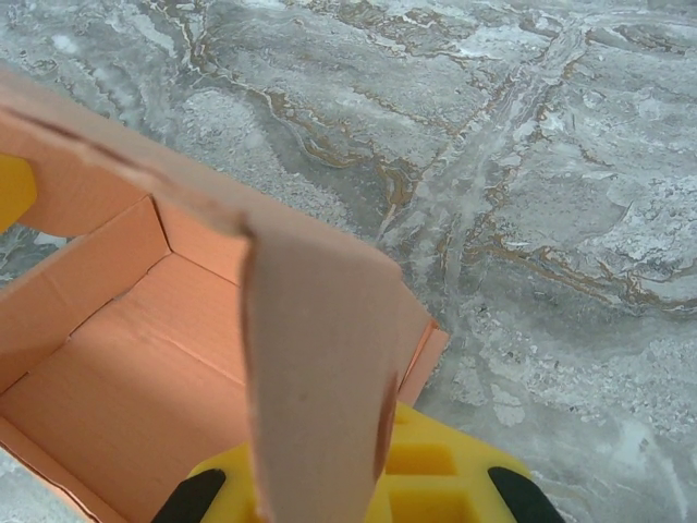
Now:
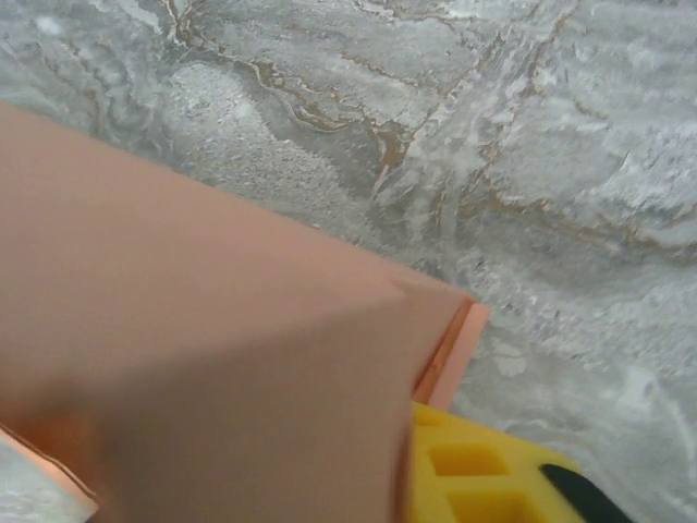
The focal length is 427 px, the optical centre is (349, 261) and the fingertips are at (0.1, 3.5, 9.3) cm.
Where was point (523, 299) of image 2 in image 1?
[524, 347]
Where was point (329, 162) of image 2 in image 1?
[337, 199]
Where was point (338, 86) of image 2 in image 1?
[348, 121]
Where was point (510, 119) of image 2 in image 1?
[517, 163]
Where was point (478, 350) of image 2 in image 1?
[478, 397]
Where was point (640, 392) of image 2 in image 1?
[636, 448]
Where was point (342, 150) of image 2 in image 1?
[351, 187]
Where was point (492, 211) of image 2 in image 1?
[497, 257]
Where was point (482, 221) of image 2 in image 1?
[487, 266]
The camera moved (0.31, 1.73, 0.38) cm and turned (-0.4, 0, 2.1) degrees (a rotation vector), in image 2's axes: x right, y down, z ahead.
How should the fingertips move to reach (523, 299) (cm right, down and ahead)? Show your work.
Same point in image 1: (524, 347)
Lens distortion: small
With the camera's turn undone = (524, 347) rotated by (0.4, 0, -2.1) degrees = (527, 337)
Parallax in y = 337 - 299 = 38 px
Pixels from centre = 337 - 261 = 76 px
Depth = (focal length · move down - pixels from centre · move ahead) / parallax = (427 · 1.73 - 76 · 0.38) / 38 = (738.71 - 28.88) / 38 = 709.83 / 38 = 18.7 cm
Right of the camera = (x - centre x) · depth / focal length = (523 - 349) · 18.7 / 427 = 7.6 cm
Down from the camera = (y - centre y) · depth / focal length = (299 - 261) · 18.7 / 427 = 1.7 cm
From the fingertips = (right, down, depth) - fingertips = (7.6, 1.7, 18.7) - (0.1, 3.5, 9.3) = (7.5, -1.8, 9.4) cm
Is that point where the fingertips would close? no
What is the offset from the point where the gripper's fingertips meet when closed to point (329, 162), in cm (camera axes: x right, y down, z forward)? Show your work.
Same point in image 1: (337, 199)
Lens distortion: small
With the camera's turn undone = (337, 199) rotated by (0.4, 0, -2.1) degrees = (335, 196)
Parallax in y = 196 - 162 = 34 px
Pixels from centre = 196 - 261 = -65 px
Depth = (focal length · move down - pixels from centre · move ahead) / parallax = (427 · 1.73 - (-65) · 0.38) / 34 = (738.71 - (-24.7)) / 34 = 763.41 / 34 = 22.5 cm
Right of the camera = (x - centre x) · depth / focal length = (329 - 349) · 22.5 / 427 = -1.1 cm
Down from the camera = (y - centre y) · depth / focal length = (162 - 261) · 22.5 / 427 = -5.2 cm
From the fingertips = (right, down, depth) - fingertips = (-1.1, -5.2, 22.5) - (0.1, 3.5, 9.3) = (-1.2, -8.7, 13.2) cm
Is that point where the fingertips would close? no
